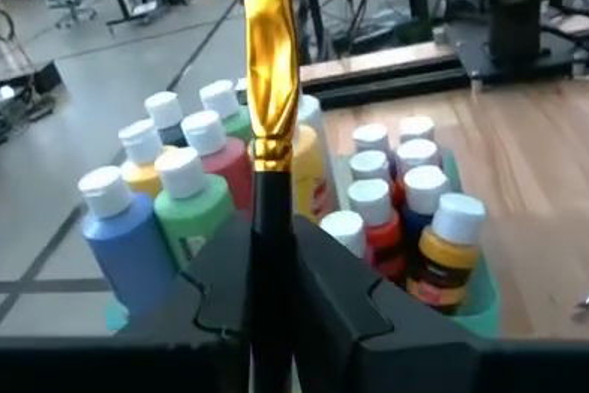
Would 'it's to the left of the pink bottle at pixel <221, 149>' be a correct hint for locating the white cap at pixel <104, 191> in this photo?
yes
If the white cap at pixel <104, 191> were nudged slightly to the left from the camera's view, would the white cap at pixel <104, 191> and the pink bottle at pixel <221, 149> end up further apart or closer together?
further apart
